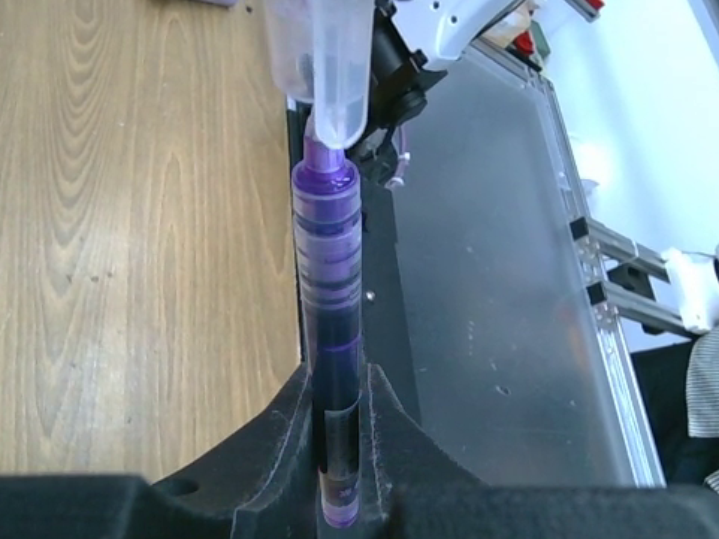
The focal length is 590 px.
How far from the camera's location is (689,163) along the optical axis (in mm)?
2264

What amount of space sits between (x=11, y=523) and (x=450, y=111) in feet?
2.688

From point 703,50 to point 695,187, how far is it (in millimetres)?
557

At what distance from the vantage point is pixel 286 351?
472mm

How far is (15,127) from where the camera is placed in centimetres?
40.5

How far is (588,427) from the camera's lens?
712 mm

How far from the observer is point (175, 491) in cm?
7.1

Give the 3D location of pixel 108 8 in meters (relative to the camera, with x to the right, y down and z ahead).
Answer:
(-0.209, -0.218, 0.501)

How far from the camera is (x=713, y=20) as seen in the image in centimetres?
229.6

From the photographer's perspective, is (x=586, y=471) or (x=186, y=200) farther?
(x=586, y=471)

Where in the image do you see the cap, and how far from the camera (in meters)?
(329,45), 0.064 meters

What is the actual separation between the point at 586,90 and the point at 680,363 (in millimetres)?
1982

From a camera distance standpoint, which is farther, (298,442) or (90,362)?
(90,362)

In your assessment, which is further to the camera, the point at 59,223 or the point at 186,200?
the point at 186,200

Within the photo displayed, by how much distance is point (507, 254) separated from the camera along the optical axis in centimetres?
75.3

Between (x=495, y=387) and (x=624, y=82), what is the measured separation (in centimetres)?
235.9

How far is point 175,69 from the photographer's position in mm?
521

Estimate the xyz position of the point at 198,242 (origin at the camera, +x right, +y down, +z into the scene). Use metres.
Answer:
(-0.126, -0.021, 0.461)

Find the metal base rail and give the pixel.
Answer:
(612,350)
